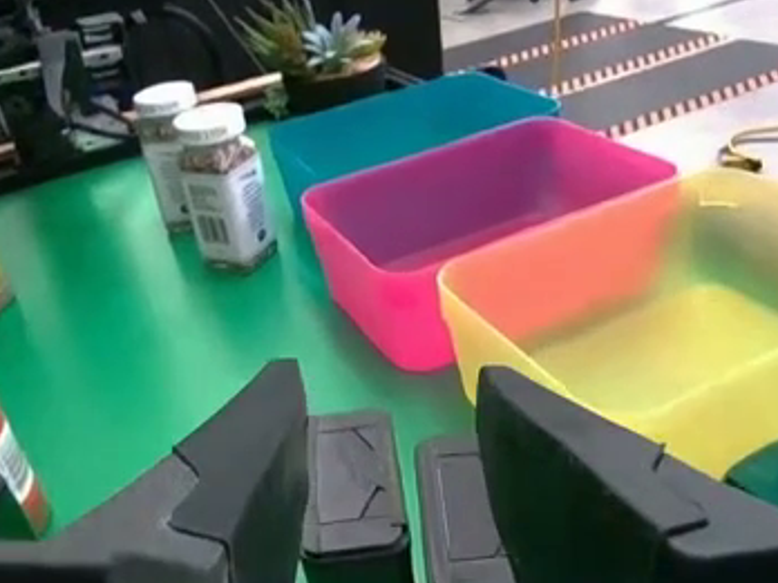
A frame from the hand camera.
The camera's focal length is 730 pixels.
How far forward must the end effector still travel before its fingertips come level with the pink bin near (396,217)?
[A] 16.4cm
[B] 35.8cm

B

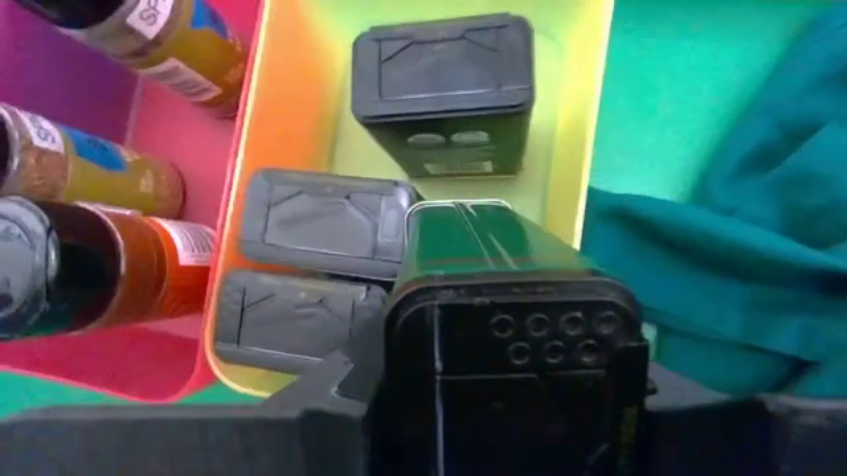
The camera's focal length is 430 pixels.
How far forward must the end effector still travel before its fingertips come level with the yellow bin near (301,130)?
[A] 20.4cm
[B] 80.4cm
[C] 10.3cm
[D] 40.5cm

C

